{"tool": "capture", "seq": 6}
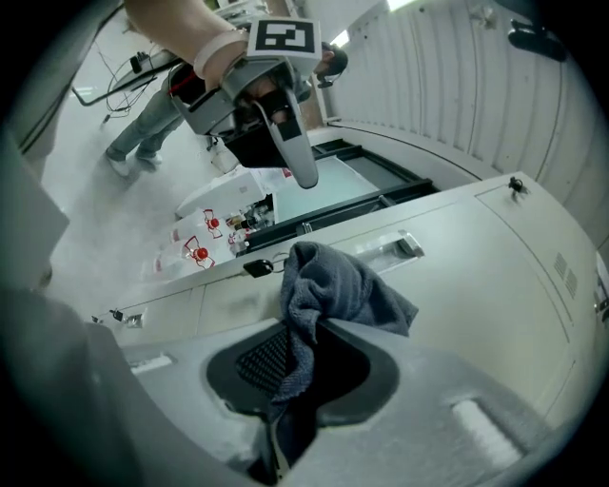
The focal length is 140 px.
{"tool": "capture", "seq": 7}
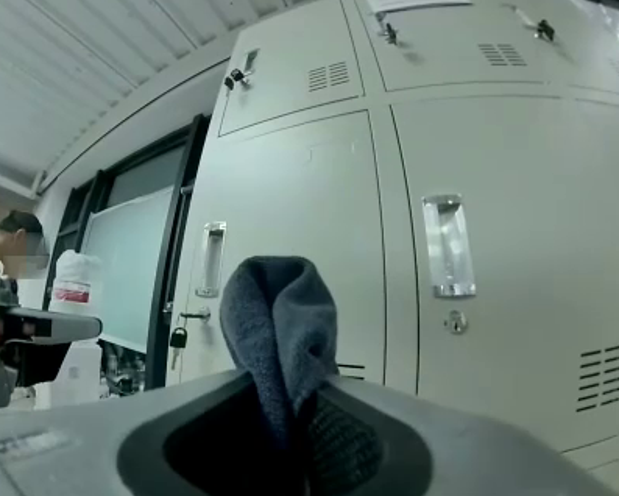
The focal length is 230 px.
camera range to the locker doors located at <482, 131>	0.8 ft.
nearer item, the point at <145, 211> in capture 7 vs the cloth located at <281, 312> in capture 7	The cloth located at <281, 312> in capture 7.
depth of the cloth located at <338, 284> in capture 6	0.3 ft.
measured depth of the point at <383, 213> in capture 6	0.6 ft.
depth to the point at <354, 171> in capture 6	6.4 ft.
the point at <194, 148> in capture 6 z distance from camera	5.2 ft.
